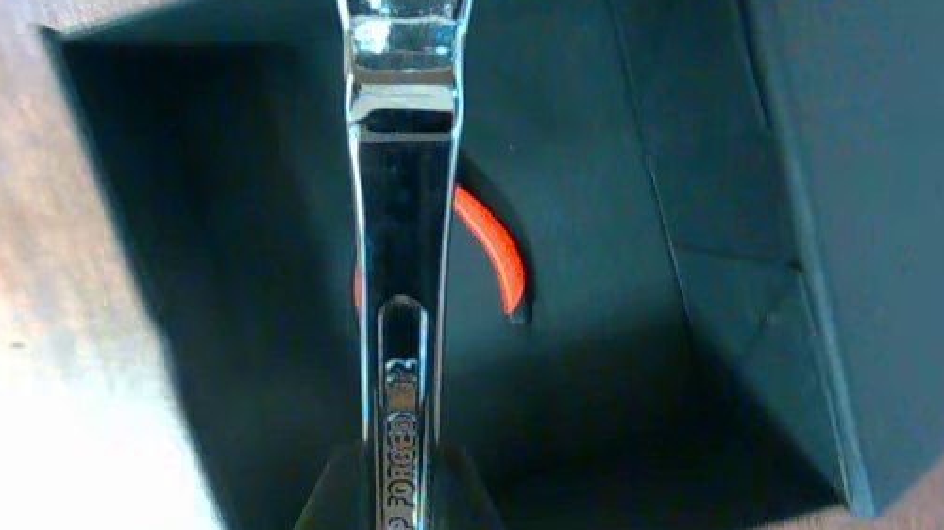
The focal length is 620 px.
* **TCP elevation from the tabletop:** 160 mm.
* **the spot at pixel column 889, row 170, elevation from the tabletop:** 59 mm.
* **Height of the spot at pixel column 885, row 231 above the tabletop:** 64 mm.
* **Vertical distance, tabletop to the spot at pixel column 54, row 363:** 0 mm.
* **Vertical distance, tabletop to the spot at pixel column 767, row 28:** 80 mm.
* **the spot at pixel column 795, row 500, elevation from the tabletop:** 73 mm.
